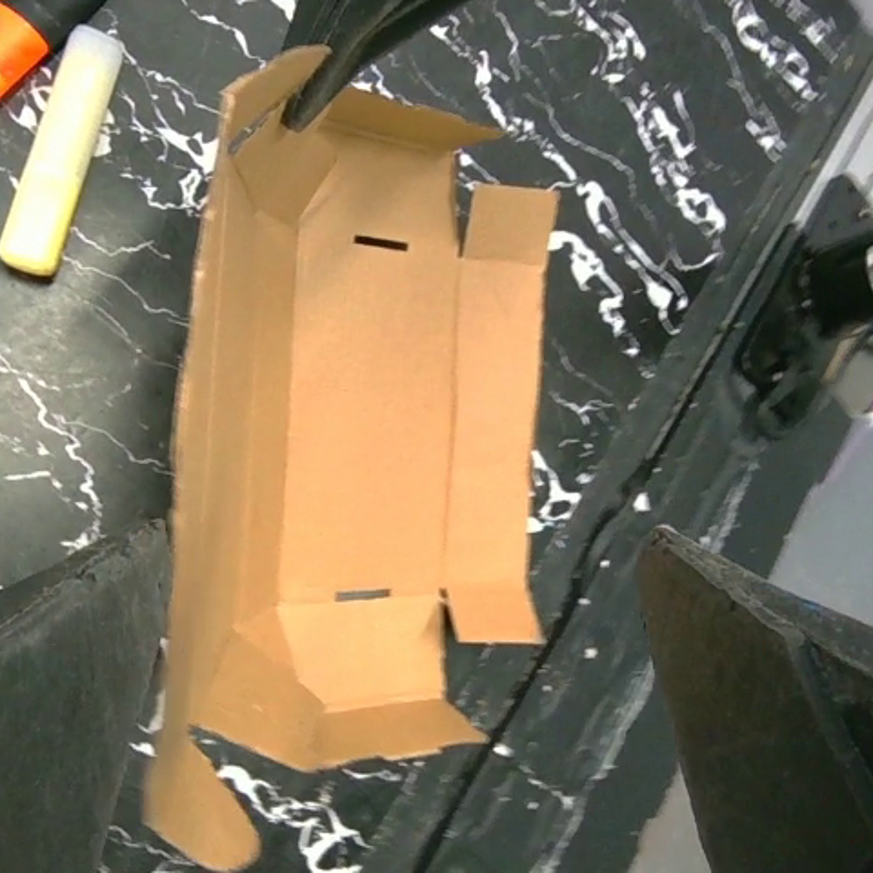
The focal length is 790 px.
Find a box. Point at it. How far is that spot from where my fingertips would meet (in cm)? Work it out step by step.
Where the fingertips would meet: pixel (400, 538), depth: about 14.9 cm
Box: pixel (364, 455), depth: about 39.8 cm
Ahead = object depth - fingertip depth = 39.8 - 14.9 = 24.9 cm
Right of the fingertips: about -2.2 cm
Down from the fingertips: about -1.2 cm
Total distance = sqrt(ahead^2 + right^2 + down^2) = sqrt(24.9^2 + (-2.2)^2 + (-1.2)^2) = 25.0 cm
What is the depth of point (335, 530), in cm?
39.2
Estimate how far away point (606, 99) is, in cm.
50.3
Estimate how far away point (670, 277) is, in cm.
51.3
